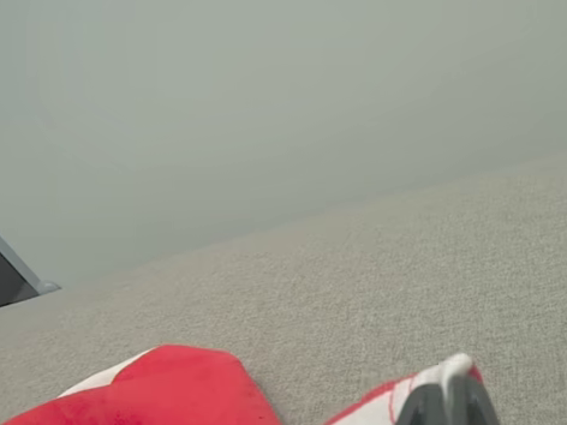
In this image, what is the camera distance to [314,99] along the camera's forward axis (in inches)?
27.89

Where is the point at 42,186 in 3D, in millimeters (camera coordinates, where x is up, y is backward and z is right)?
(25, -904, -306)

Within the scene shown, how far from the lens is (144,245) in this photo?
903mm

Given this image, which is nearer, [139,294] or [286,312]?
[286,312]

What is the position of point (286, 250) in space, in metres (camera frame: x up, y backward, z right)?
(-0.025, -0.407, 0.002)

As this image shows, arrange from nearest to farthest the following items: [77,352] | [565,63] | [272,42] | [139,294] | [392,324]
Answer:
[392,324] → [77,352] → [139,294] → [565,63] → [272,42]

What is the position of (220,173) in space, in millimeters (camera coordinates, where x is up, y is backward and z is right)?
(44, -798, -73)

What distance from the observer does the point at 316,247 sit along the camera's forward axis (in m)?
0.39

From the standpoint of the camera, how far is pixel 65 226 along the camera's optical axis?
3.055 feet

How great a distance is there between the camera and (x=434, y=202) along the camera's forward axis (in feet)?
1.24

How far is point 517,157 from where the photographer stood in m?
0.65

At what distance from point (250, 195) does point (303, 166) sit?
87mm

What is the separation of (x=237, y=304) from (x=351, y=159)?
40.0 centimetres

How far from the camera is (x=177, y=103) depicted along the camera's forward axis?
2.524 ft

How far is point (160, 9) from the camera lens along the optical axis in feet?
2.36

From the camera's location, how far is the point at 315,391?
0.821ft

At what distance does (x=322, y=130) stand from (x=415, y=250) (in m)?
0.41

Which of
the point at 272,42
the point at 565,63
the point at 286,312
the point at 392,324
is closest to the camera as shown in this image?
the point at 392,324

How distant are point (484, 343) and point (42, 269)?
876 millimetres

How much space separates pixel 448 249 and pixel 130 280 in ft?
0.89

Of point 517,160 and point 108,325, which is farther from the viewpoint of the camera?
point 517,160

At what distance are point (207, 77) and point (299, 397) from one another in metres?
0.54

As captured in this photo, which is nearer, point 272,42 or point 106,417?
point 106,417
